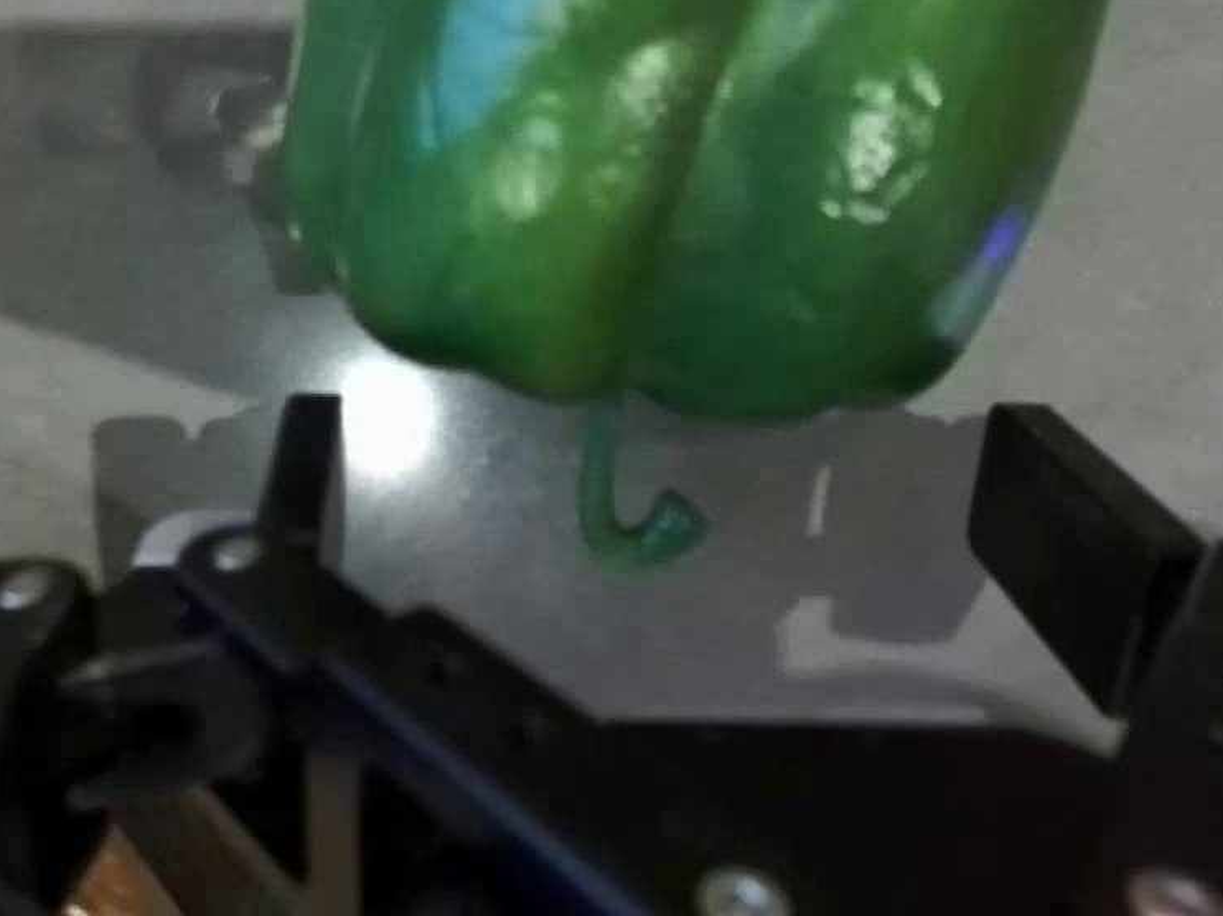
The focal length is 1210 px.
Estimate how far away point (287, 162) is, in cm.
13.8
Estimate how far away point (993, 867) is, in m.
0.08
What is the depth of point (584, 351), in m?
0.12
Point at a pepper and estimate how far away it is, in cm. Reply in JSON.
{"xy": [709, 93], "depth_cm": 10.7}
